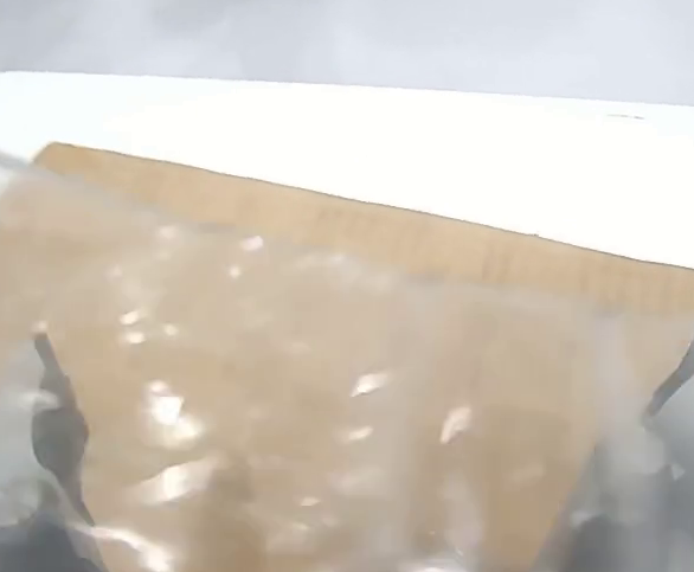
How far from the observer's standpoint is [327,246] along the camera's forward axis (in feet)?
0.67

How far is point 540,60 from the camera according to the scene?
1.48 meters

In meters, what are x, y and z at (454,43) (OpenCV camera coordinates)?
(0.286, -0.676, 1.559)

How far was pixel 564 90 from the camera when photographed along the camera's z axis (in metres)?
1.41

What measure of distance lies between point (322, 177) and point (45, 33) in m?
1.83

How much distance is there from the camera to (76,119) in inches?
20.73

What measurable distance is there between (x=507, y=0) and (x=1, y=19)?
164.6cm

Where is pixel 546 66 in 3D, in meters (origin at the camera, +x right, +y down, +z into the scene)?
(0.519, -0.582, 1.467)

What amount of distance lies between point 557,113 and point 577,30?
131.2cm

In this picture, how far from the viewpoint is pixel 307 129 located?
47.9 cm

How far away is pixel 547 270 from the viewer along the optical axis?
0.19 meters

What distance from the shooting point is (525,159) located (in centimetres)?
43.0

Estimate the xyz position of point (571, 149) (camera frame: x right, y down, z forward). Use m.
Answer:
(0.170, -0.105, 0.428)

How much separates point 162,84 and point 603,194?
15.88 inches

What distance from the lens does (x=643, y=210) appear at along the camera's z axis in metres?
0.39

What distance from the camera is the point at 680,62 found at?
55.68 inches

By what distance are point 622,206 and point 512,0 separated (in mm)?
1500
